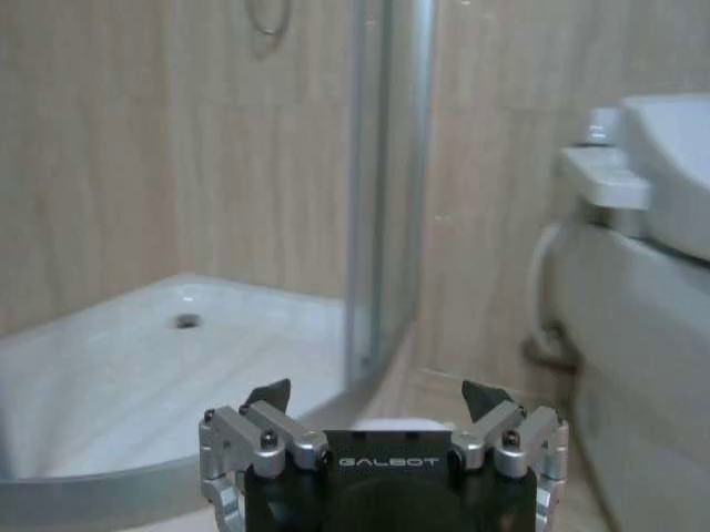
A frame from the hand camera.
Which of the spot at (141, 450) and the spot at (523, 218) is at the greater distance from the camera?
spot at (523, 218)
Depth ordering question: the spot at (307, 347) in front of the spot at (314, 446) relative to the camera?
No.
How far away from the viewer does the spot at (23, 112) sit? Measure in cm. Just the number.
82.1
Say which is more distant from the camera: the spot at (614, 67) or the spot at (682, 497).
spot at (614, 67)
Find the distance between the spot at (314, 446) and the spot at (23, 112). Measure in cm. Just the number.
107.6
